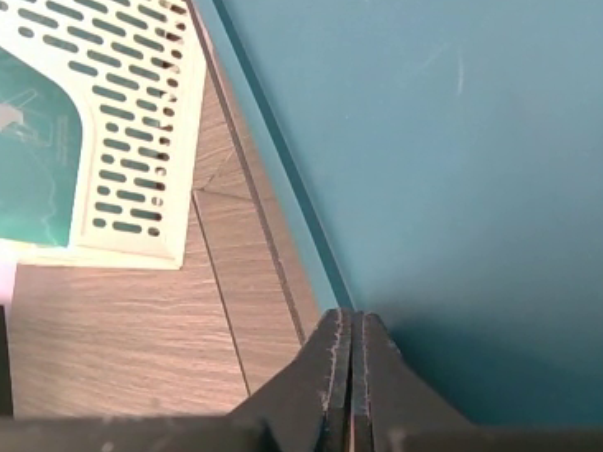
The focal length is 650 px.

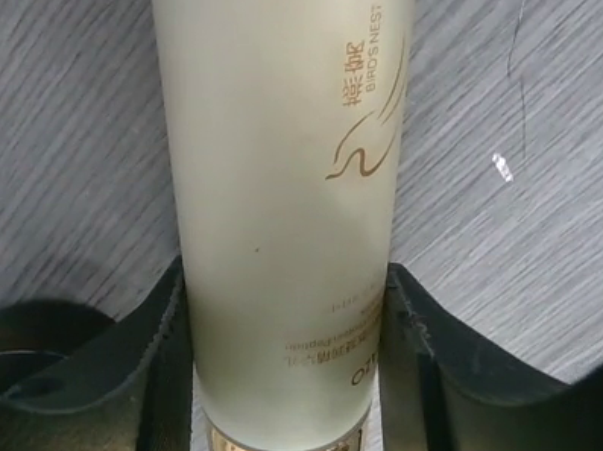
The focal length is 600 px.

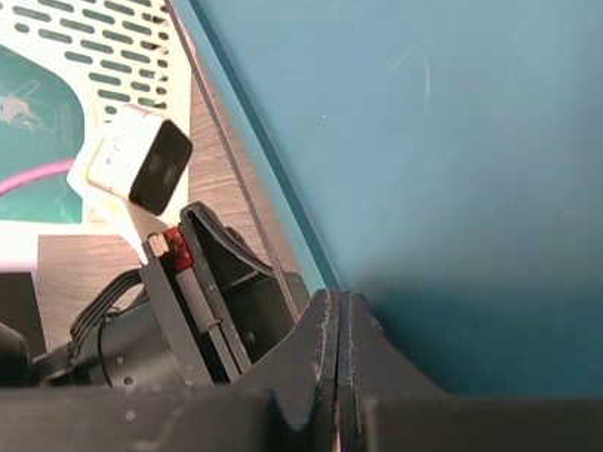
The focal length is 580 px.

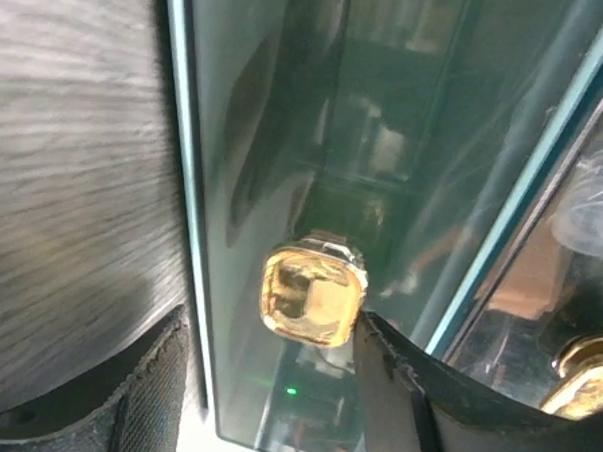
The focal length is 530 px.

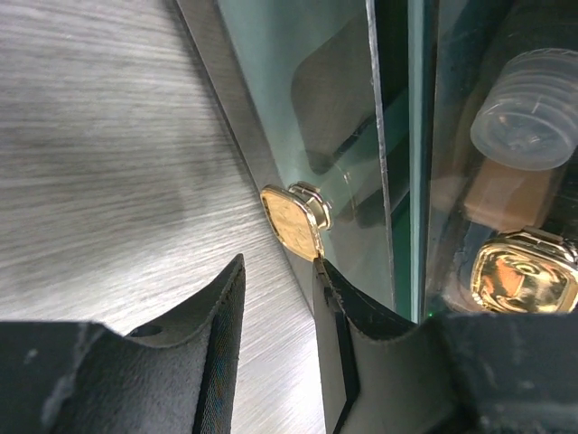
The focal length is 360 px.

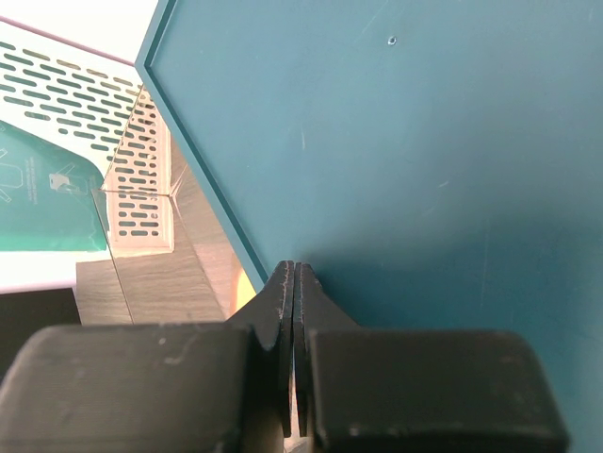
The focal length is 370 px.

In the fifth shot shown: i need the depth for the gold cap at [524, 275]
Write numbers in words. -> one hundred two millimetres
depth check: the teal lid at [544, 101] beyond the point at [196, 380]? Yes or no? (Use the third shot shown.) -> no
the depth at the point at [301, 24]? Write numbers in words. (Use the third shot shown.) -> one hundred sixty-three millimetres
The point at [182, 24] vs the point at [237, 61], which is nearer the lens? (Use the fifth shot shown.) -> the point at [182, 24]
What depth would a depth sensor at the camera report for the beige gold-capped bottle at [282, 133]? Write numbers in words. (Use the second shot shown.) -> ninety-two millimetres
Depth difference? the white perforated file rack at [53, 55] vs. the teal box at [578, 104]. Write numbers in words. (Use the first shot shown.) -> three hundred thirty-eight millimetres
